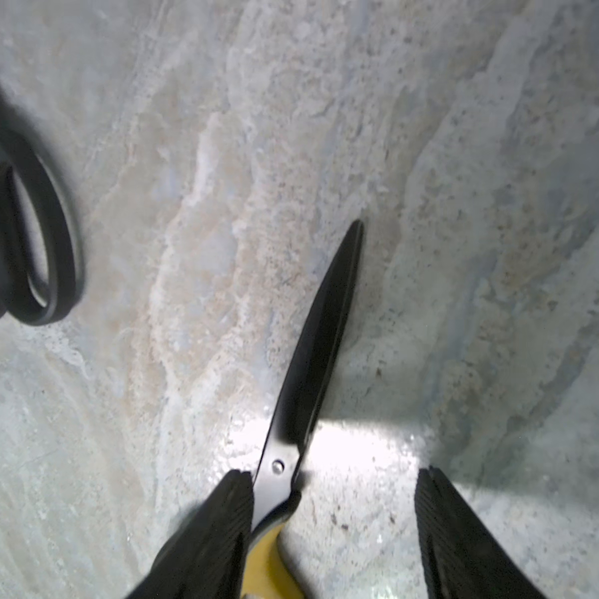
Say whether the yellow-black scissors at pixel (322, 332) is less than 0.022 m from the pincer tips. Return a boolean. False
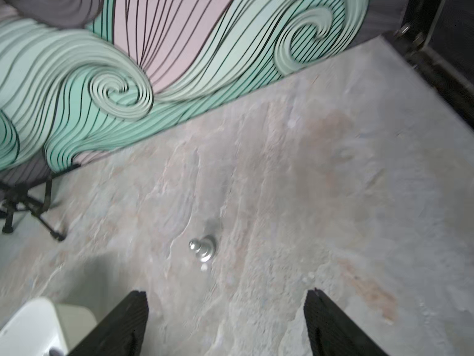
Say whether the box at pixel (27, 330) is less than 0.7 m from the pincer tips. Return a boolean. True
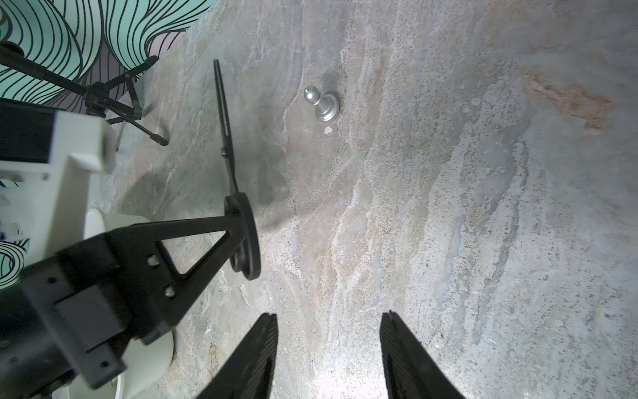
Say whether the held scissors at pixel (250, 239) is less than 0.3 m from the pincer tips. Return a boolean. True
